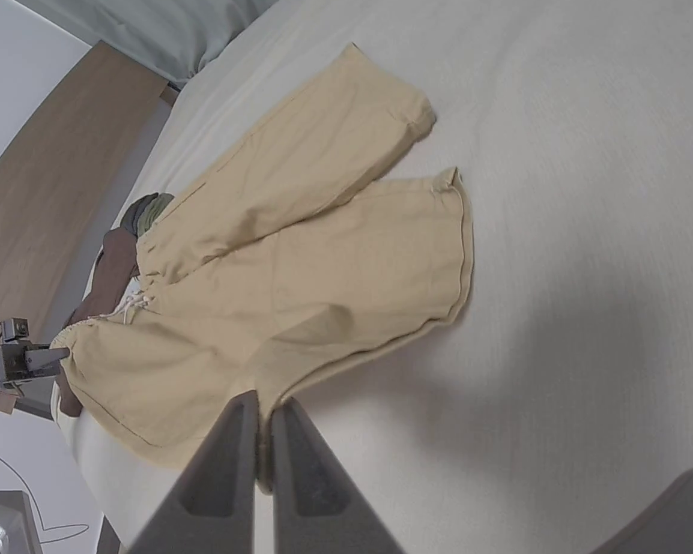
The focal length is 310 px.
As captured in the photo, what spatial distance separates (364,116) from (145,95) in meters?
1.328

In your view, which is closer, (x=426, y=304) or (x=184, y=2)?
(x=426, y=304)

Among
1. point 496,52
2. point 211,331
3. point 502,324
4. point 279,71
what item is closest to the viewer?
point 502,324

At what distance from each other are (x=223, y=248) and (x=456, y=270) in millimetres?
228

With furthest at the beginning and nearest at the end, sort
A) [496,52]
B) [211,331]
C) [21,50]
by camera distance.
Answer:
[21,50] > [211,331] > [496,52]

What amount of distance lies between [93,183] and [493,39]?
3.944 ft

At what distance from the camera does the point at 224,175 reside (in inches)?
15.80

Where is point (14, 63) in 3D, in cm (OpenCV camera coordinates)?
(-124.8, -81.9, 57.3)

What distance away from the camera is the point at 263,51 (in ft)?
2.018

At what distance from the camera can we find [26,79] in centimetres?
62.7

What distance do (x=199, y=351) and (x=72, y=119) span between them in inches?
46.67

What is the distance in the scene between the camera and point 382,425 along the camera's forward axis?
0.591 ft

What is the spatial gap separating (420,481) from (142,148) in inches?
52.84

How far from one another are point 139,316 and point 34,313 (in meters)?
0.719

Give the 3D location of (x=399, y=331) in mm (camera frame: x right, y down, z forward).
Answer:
(30, 30, 181)

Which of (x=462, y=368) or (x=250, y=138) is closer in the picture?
(x=462, y=368)

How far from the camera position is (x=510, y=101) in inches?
7.84

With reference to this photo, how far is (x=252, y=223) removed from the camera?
0.284m

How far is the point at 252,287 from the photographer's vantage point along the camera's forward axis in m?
0.275

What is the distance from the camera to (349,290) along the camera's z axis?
0.217 metres

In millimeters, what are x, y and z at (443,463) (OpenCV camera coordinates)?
(53, 95, 153)

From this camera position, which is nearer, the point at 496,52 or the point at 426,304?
the point at 426,304

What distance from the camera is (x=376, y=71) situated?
0.288 m
